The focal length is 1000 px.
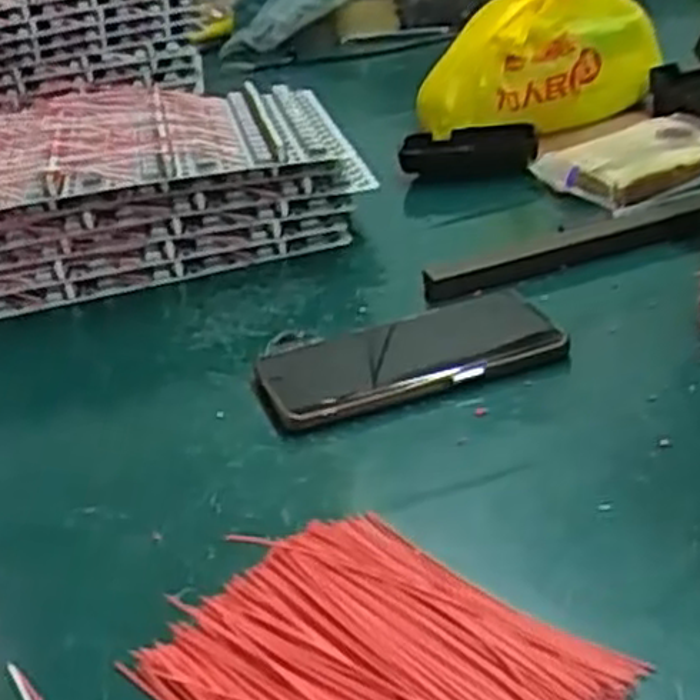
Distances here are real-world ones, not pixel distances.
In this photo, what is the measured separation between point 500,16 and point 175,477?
1.630 ft

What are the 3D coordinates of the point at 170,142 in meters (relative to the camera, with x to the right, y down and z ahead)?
(-0.122, -0.141, 0.685)

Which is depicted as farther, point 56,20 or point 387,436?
point 56,20

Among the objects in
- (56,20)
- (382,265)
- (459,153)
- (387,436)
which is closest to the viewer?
(387,436)

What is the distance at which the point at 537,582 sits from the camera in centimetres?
39.3

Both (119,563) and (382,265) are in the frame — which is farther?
(382,265)

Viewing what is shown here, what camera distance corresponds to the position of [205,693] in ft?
1.16

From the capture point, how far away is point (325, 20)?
114.9cm

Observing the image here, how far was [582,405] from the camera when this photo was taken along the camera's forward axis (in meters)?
0.51

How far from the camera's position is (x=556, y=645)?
0.35 metres

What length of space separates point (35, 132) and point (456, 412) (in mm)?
405

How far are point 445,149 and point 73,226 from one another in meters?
0.30

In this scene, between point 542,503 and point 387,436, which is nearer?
point 542,503

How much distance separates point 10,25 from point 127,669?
881 millimetres

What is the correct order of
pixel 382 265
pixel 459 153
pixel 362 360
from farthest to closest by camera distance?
pixel 459 153, pixel 382 265, pixel 362 360

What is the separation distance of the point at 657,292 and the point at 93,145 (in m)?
0.39

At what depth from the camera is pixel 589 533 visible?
1.361ft

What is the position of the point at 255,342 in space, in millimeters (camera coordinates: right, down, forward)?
(-57, -5, 604)

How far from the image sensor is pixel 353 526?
1.407 feet

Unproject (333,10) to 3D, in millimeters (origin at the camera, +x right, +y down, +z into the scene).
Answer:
(-19, -380, 1140)

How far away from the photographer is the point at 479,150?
776 millimetres

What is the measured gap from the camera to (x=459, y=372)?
529 mm

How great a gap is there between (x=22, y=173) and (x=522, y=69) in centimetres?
38.6
